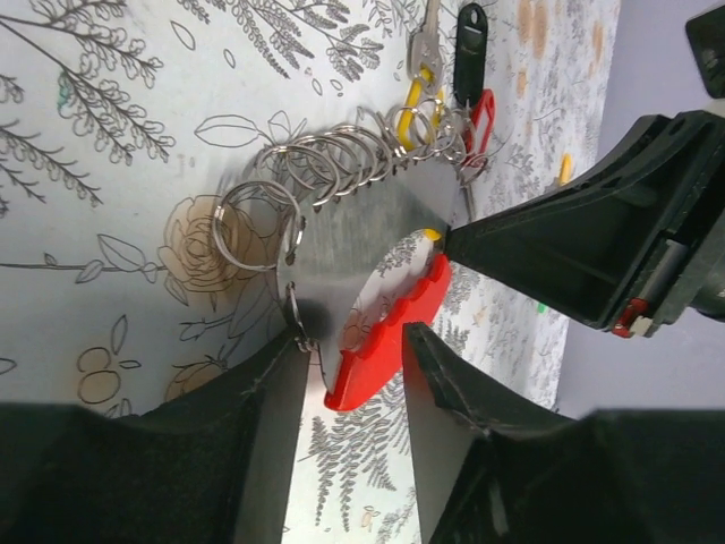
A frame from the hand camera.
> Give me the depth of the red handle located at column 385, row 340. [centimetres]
17.5 cm.
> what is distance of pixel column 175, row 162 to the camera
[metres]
0.104 m.
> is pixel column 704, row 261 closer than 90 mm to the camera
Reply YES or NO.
NO.
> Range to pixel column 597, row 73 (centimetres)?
55.6 cm.
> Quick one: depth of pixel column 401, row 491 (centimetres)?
24.3 cm.
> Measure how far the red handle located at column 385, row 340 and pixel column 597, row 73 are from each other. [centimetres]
55.7 cm.
